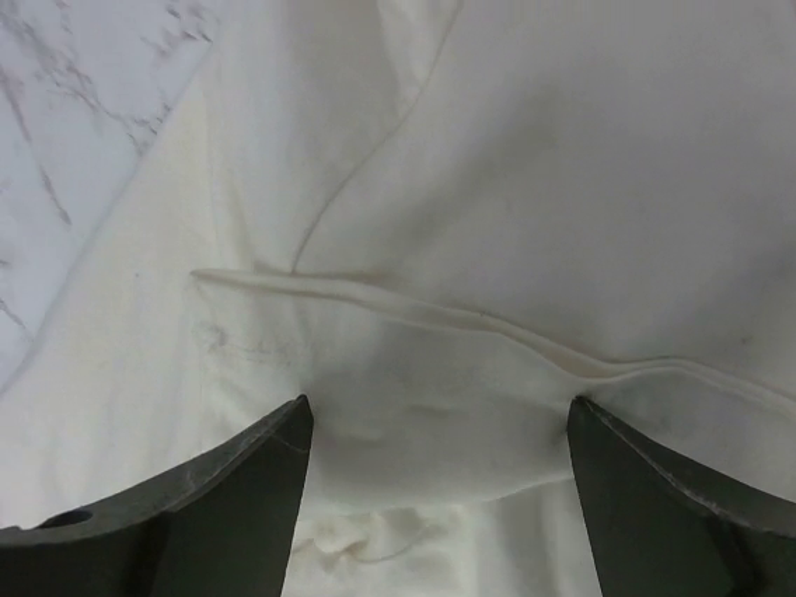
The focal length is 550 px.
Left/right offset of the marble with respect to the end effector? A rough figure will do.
Around 123 mm to the left.
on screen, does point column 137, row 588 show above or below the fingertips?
In the image, point column 137, row 588 is below the fingertips.
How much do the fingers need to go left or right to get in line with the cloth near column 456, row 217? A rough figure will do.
I'd say 5 mm to the right.
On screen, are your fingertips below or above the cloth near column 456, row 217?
The fingertips appear below the cloth near column 456, row 217 in the photo.
